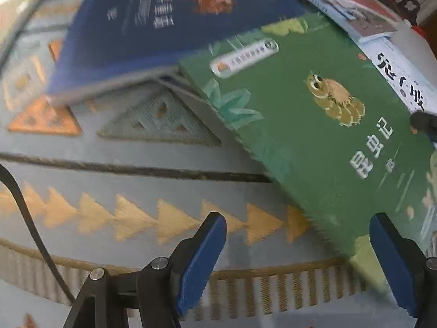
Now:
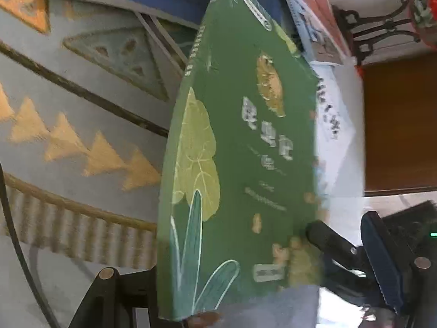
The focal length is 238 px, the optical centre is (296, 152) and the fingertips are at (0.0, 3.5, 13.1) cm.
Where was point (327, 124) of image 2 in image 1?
[408, 97]
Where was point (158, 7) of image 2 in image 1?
[172, 64]
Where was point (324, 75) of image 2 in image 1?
[382, 48]
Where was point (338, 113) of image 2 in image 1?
[415, 81]
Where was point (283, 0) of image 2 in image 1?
out of view
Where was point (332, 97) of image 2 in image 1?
[402, 67]
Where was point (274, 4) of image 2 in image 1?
[292, 3]
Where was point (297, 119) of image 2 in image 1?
[379, 107]
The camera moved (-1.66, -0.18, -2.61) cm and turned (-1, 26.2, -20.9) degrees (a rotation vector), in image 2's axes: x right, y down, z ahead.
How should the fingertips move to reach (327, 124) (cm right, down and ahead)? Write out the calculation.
Match in image 1: (408, 97)
Lens distortion: too large to triangulate
Depth ~ 30.7 cm
Right of the camera = (x - centre x) * depth / focal length = (327 - 296) * 30.7 / 238 = 4.0 cm
Down from the camera = (y - centre y) * depth / focal length = (124 - 152) * 30.7 / 238 = -3.6 cm
From the fingertips = (right, down, depth) - fingertips = (4.0, -3.6, 30.7) - (0.0, 3.5, 13.1) = (4.0, -7.1, 17.6) cm
Would closing now pinch that exact spot? no
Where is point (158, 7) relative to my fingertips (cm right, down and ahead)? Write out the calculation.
Match in image 1: (172, 64)
Lens distortion: too large to triangulate
Depth ~ 11.2 cm
Right of the camera ~ -8.9 cm
Down from the camera ~ -9.3 cm
From the fingertips = (right, down, depth) - fingertips = (-8.9, -9.3, 11.2) - (0.0, 3.5, 13.1) = (-8.9, -12.8, -1.9) cm
Would closing now pinch that exact spot? no
